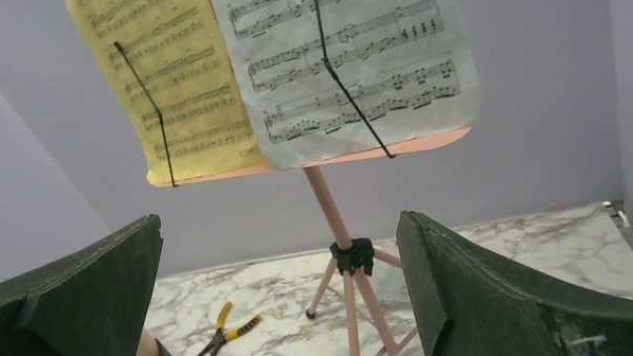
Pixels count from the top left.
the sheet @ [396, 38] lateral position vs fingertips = Right: 8.6 cm
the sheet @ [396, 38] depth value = 33.1 cm
